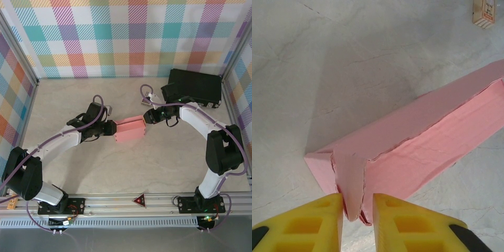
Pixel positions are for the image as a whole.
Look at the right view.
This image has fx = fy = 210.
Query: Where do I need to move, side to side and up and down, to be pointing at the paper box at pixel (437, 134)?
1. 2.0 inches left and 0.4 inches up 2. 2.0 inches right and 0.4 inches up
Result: 2
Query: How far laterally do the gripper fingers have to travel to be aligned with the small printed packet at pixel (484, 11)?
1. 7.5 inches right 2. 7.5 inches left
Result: 1
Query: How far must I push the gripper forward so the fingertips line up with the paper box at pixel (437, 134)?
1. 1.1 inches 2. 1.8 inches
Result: 2
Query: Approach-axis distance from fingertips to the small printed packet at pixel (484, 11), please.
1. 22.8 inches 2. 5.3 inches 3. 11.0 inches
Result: 3
